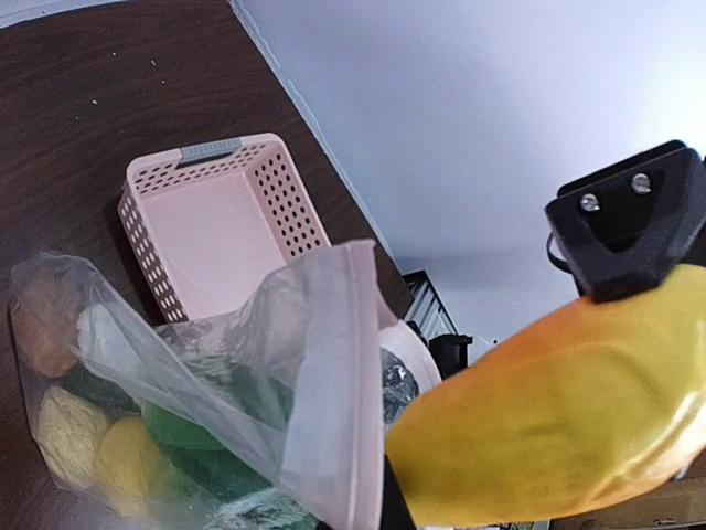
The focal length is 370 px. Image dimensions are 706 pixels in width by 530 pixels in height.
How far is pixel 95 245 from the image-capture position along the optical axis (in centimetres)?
31.2

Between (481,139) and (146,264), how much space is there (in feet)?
1.702

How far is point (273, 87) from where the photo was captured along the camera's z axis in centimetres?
56.3

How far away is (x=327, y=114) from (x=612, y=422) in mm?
676

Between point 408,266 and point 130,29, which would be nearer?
point 130,29

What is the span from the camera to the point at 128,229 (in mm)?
330

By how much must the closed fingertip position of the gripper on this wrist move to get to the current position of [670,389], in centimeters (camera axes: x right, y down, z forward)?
(6.4, -2.9, -3.6)

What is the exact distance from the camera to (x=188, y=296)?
382 mm

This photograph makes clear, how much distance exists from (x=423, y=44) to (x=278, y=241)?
38.1 centimetres

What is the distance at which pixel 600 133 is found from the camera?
0.467 metres

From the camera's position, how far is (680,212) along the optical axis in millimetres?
74

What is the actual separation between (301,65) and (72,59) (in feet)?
1.320

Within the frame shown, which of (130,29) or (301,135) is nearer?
(130,29)

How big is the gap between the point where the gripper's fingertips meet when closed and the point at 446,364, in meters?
0.468

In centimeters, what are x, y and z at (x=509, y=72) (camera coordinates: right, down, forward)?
(22.4, -31.1, 47.9)

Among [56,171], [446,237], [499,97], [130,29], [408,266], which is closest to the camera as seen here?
[56,171]

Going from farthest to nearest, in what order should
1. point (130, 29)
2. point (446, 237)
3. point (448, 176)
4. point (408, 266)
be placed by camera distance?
point (408, 266)
point (446, 237)
point (448, 176)
point (130, 29)

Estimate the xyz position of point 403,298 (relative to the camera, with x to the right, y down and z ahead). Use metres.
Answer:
(0.078, 0.042, 0.703)

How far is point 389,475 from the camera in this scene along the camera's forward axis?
0.078 metres

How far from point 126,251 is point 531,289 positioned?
681 mm

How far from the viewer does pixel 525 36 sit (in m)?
0.436

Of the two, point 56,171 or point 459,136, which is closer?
point 56,171

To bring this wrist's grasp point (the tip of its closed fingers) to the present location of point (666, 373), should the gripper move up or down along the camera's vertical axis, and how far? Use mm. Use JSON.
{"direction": "up", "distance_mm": 32}

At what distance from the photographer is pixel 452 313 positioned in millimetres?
796

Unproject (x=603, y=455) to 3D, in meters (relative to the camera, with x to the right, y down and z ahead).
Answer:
(0.052, 0.039, 0.062)

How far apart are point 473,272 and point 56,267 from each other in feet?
2.230

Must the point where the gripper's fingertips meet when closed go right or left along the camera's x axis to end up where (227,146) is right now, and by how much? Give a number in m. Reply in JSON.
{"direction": "left", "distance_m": 0.149}
